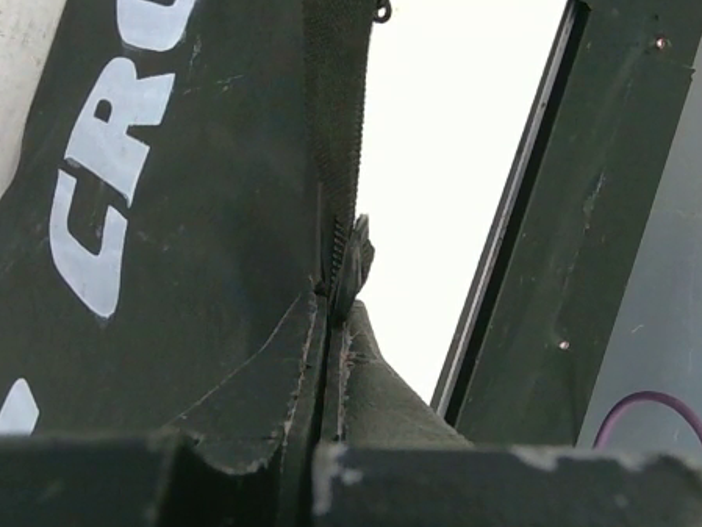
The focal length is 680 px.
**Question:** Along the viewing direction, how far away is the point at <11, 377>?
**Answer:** 0.282 m.

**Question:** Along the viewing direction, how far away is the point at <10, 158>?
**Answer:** 0.292 m.

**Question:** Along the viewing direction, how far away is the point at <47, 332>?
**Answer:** 0.277 m.

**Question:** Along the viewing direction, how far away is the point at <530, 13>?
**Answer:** 0.437 m.

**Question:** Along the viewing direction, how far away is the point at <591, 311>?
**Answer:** 0.524 m.

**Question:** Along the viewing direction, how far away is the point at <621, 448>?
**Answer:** 0.578 m.

